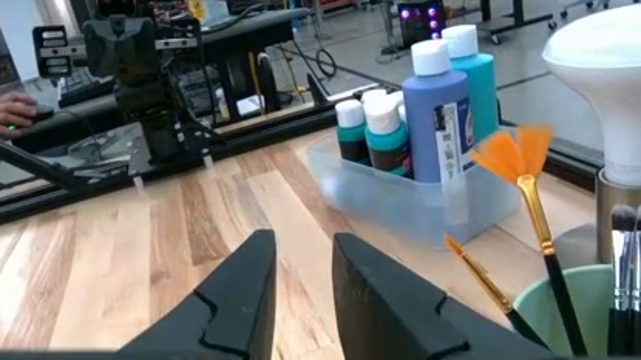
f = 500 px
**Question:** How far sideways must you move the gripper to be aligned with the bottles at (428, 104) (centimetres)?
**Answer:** 11.8 cm to the right

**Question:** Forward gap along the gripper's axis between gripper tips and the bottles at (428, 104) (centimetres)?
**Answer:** 27.9 cm

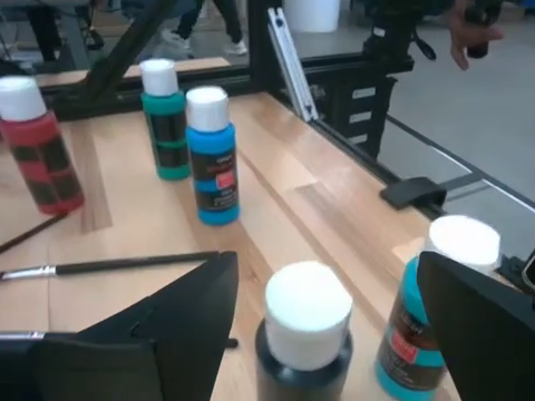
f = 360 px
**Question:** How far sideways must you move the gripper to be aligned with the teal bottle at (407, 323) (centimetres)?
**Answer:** 3.5 cm to the right

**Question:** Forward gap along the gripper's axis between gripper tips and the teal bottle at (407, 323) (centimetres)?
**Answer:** 3.1 cm

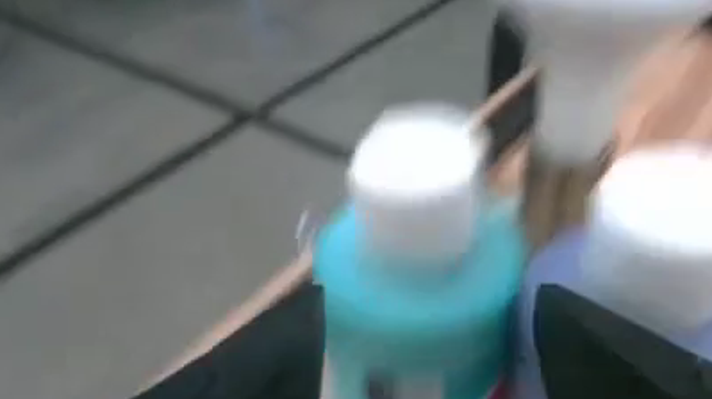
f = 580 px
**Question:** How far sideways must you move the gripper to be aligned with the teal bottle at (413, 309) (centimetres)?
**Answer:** 0.5 cm to the left

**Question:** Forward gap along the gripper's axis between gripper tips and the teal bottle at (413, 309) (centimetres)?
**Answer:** 0.9 cm

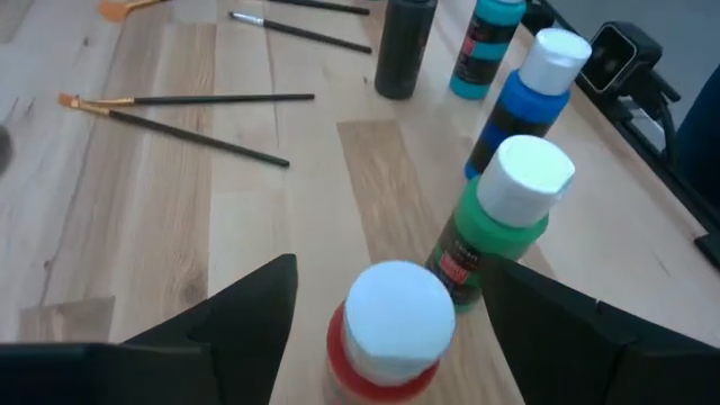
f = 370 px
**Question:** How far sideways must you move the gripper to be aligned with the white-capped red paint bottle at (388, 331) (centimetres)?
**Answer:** 0.4 cm to the left

